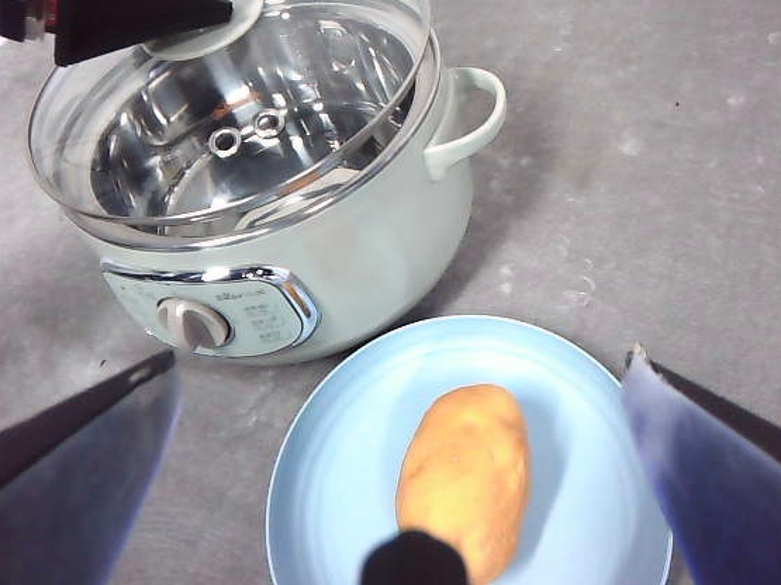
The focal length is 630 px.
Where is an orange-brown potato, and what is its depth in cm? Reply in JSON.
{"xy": [463, 474], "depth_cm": 28.5}
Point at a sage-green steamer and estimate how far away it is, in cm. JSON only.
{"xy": [366, 227], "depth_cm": 32.8}
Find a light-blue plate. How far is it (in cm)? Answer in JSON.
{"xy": [352, 474], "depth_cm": 35.4}
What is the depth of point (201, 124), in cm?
45.1
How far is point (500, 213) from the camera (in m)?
0.456
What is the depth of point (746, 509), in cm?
7.4
